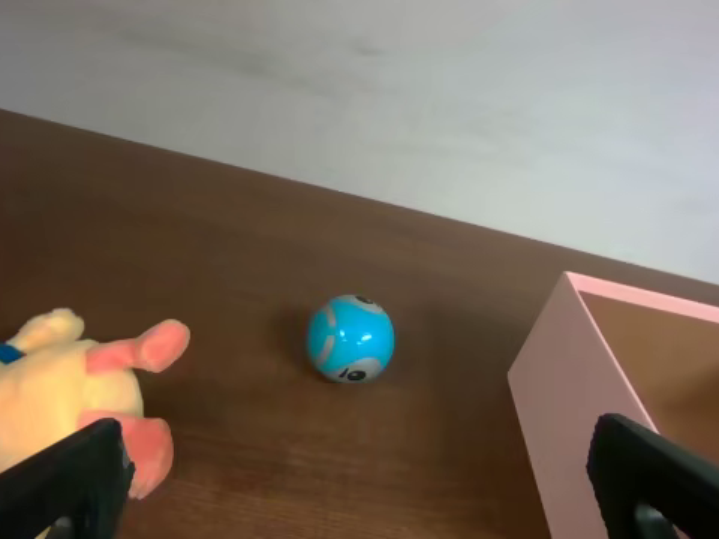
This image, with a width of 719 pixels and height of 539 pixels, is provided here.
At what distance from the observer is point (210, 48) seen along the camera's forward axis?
1.789 feet

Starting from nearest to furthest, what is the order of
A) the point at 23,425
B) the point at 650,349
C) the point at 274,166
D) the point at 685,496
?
the point at 685,496 < the point at 23,425 < the point at 650,349 < the point at 274,166

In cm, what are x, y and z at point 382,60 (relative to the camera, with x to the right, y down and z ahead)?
(2.6, -23.3, 54.1)

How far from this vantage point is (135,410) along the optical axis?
0.236 m

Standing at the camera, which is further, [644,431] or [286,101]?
[286,101]

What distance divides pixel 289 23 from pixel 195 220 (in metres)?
0.241

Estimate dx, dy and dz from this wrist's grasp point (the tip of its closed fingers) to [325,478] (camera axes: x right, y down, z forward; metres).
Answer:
(-0.019, 0.085, 0.181)

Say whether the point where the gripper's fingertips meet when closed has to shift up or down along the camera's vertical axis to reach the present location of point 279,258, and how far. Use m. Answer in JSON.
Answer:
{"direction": "up", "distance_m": 0.044}

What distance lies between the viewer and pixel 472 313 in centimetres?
45.5

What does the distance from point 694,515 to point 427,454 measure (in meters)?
0.254

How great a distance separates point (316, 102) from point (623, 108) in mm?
353

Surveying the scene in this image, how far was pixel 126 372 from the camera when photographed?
237 millimetres

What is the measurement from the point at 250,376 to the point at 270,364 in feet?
0.057

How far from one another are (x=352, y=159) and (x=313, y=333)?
0.328 meters

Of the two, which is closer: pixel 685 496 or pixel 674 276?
pixel 685 496

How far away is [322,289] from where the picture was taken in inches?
16.99

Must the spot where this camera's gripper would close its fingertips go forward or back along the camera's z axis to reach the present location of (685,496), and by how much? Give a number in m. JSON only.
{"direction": "back", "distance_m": 0.027}

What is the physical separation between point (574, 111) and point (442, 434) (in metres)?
0.420

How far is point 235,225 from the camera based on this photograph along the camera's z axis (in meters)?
0.490

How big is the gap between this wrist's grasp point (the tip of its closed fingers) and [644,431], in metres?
0.051

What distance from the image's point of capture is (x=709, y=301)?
608 millimetres

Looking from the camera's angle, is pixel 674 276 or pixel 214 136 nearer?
pixel 214 136

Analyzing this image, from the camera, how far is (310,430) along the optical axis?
301 millimetres

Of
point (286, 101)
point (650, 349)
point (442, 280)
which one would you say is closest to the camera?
point (650, 349)

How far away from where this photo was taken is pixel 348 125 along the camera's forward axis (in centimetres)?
57.8

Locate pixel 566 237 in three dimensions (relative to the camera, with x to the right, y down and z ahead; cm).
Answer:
(27.2, -4.2, 63.4)

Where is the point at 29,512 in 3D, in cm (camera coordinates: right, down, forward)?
(-4.7, 3.4, 6.8)
